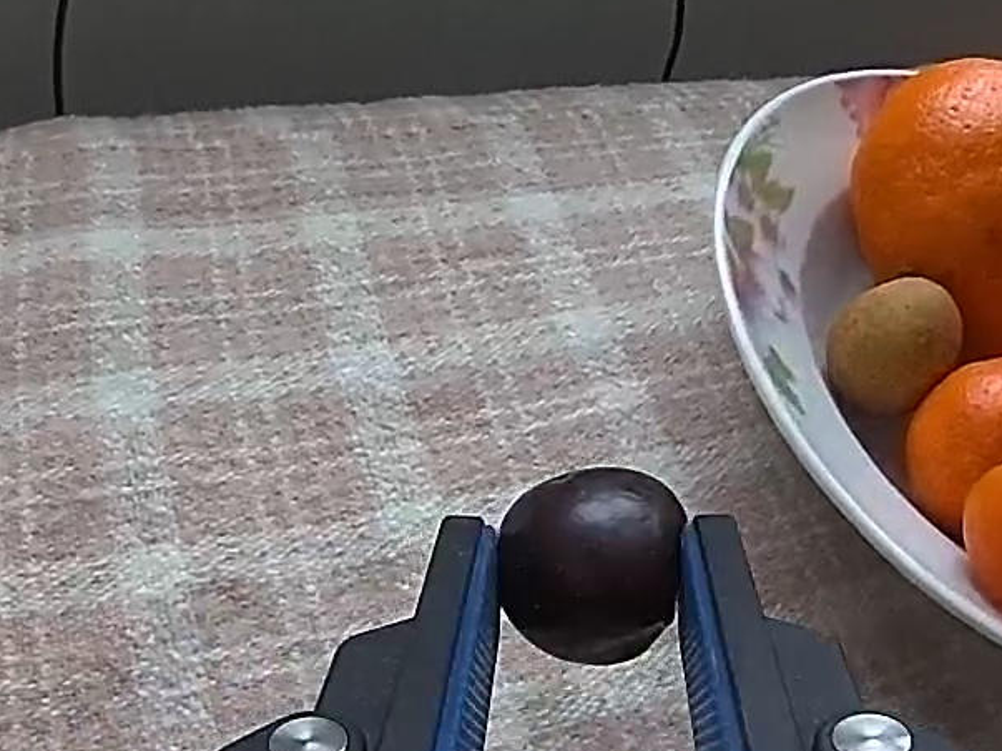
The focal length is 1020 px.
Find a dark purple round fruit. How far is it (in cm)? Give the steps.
Location: (585, 542)
Edge pixels: (592, 469), (592, 663)
Size in pixels = 663 - 469 = 194 px
Actual size ~ 2.3 cm
Depth = focal length * actual size / size in pixels = 1020 * 2.3 / 194 = 12.1 cm
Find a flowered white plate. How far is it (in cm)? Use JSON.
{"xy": [778, 226], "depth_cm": 22.1}
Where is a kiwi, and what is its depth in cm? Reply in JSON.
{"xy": [899, 331], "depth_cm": 19.5}
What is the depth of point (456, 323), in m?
0.215
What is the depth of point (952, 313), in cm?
19.8
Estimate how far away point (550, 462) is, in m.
0.196
